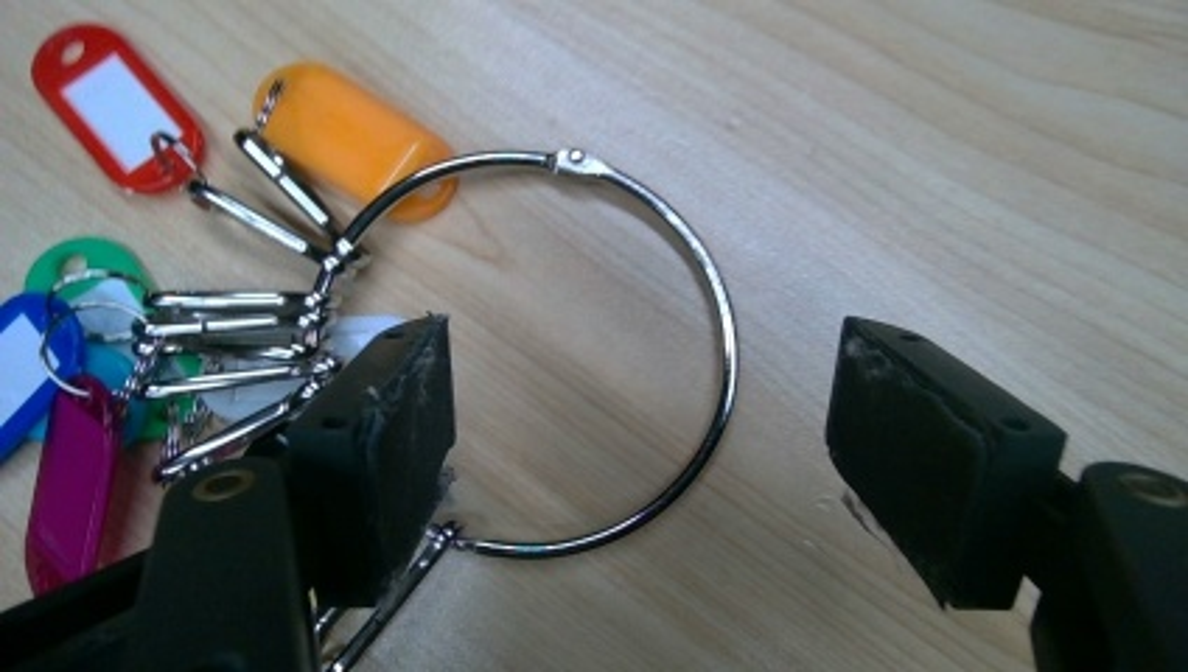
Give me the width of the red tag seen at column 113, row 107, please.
~2.2 centimeters
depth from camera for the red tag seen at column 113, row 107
~13.4 centimeters
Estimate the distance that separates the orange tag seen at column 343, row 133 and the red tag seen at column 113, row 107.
~5.2 centimeters
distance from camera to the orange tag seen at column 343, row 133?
~13.3 centimeters
